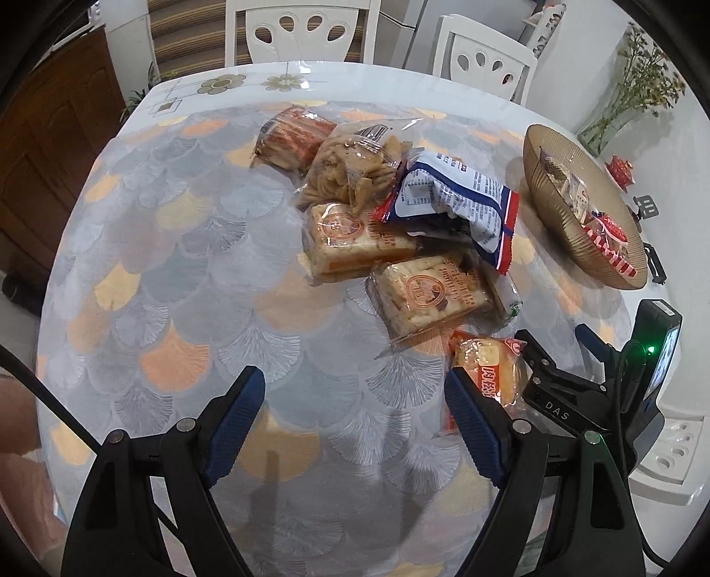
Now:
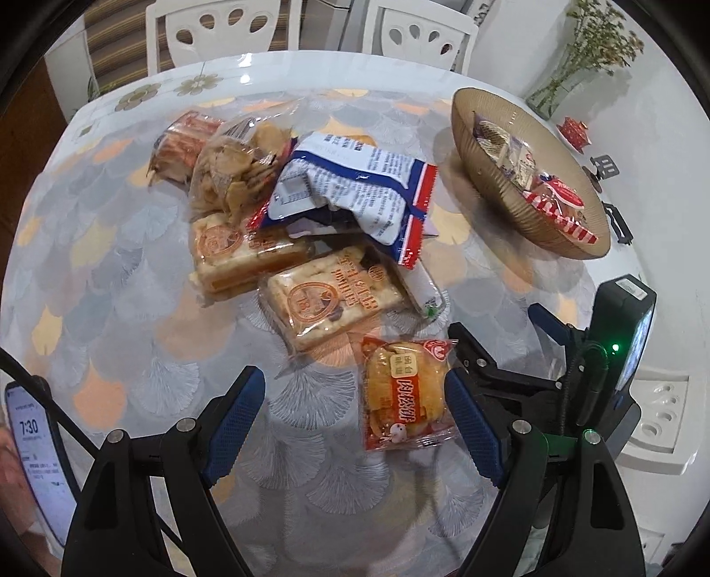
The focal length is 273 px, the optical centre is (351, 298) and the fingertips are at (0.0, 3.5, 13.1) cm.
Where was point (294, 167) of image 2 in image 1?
[420, 175]
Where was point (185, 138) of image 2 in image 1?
[296, 129]
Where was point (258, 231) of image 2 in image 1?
[379, 225]
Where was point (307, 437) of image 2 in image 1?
[396, 415]
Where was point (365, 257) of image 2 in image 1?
[462, 262]
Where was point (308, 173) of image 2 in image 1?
[434, 183]
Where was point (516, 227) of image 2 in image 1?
[571, 255]
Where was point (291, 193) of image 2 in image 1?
[416, 197]
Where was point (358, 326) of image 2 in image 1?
[450, 320]
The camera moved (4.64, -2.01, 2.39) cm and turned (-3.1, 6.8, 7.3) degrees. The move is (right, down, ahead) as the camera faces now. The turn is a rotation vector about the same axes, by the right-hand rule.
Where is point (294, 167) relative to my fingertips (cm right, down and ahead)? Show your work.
In image 1: (420, 175)
Lens distortion: too large to triangulate
Depth ≈ 13.6 cm
Right of the camera ≈ -3.2 cm
Down from the camera ≈ -7.2 cm
From the fingertips = (right, down, depth) − fingertips = (-3.2, -7.2, 13.6) − (0.0, 3.5, 13.1) = (-3.2, -10.7, 0.5) cm
Between the fingers? no
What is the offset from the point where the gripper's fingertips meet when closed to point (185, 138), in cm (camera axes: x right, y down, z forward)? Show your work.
In image 1: (296, 129)
Lens distortion: too large to triangulate
Depth ≈ 17.2 cm
Right of the camera ≈ -14.3 cm
Down from the camera ≈ -13.7 cm
From the fingertips = (right, down, depth) − fingertips = (-14.3, -13.7, 17.2) − (0.0, 3.5, 13.1) = (-14.3, -17.2, 4.1) cm
Between the fingers? no
